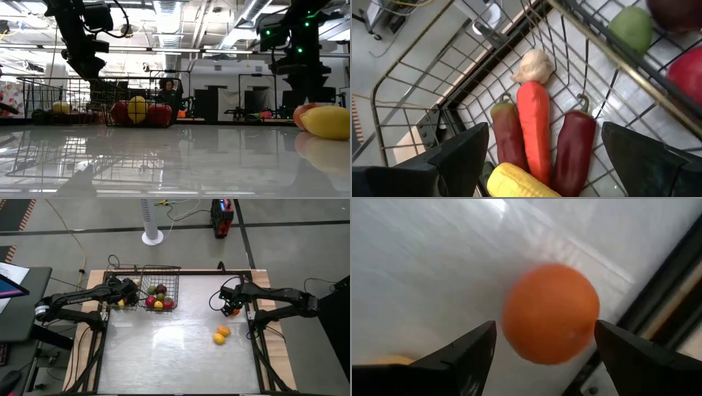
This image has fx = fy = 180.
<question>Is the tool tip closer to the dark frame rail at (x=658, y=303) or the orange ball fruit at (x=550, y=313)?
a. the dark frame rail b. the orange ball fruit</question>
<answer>b. the orange ball fruit</answer>
